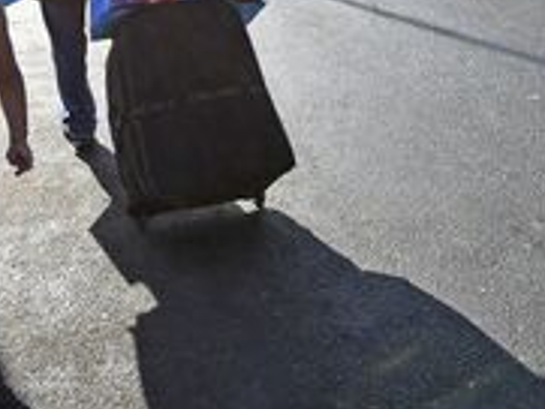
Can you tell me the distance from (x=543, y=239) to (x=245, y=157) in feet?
4.05

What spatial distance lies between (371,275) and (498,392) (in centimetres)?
96

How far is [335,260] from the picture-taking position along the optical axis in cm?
480

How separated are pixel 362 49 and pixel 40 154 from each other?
318cm

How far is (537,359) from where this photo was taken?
403 cm

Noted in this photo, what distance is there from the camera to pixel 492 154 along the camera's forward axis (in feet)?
20.5

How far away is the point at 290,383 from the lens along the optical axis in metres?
3.81

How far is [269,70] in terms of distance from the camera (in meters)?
7.92

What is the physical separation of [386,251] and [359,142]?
1.56 m

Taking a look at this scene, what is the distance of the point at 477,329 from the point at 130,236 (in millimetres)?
1518

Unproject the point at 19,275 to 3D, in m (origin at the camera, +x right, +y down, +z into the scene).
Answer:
(-0.95, 0.27, 4.65)

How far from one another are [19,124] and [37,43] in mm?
5282

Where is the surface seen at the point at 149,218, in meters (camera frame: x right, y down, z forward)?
(-0.51, 0.05, 5.12)

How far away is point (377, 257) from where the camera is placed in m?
4.84

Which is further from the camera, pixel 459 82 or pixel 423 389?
pixel 459 82

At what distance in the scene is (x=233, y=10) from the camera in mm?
5015

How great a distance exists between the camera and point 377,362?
3.96m

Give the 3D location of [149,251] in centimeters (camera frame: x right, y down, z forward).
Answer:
(-49, 18, 489)

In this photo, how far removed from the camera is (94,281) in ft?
15.1
